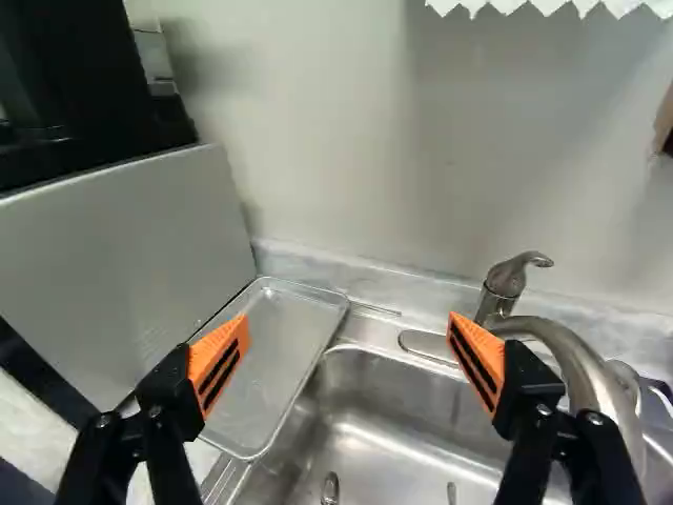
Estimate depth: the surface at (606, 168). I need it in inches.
12.9
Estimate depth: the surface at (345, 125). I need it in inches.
16.3
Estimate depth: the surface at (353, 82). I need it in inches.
14.8
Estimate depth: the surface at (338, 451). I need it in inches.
19.5
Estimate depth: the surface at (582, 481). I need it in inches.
3.6
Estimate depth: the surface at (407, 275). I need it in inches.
19.9
